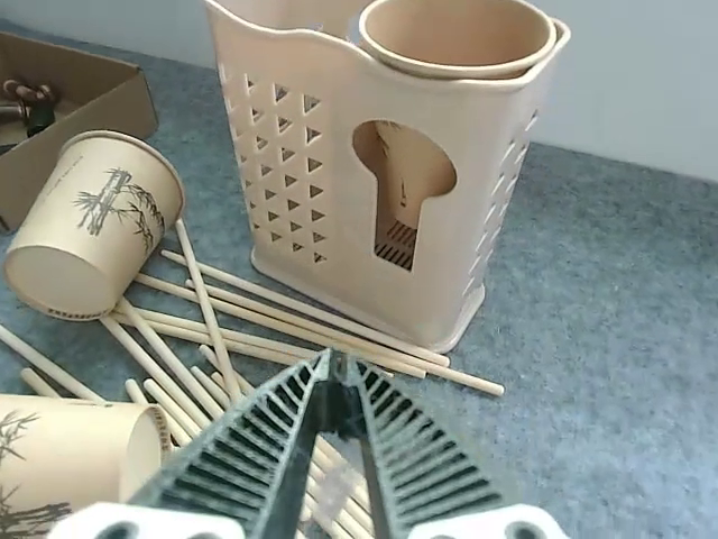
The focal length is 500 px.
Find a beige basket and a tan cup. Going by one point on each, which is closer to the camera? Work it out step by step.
Beige basket: pixel (300, 87), depth ≈ 20.9 cm
Tan cup: pixel (108, 202), depth ≈ 25.9 cm
Compare the depths: 20.9 < 25.9
Closer to the camera: beige basket
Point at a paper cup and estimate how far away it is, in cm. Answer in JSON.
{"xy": [73, 454], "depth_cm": 16.9}
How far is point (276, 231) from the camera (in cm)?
28.9
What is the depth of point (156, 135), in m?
0.424
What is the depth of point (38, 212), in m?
0.248
